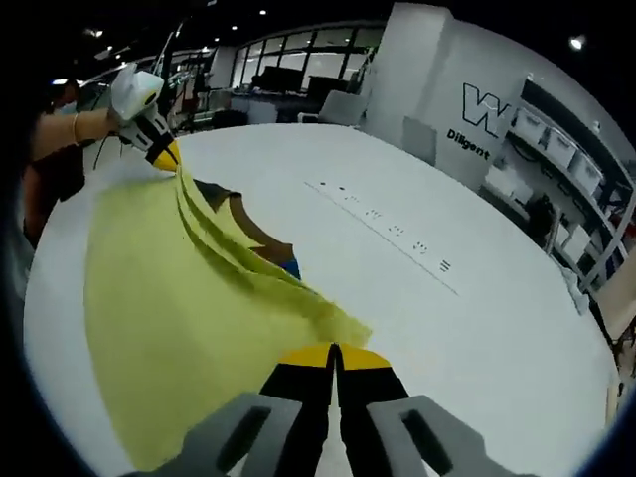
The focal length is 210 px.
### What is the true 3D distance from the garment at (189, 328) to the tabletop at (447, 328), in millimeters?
227 mm

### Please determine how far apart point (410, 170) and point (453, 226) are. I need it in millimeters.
278 mm

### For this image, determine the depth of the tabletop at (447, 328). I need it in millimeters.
175 mm

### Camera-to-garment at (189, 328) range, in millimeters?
119 mm

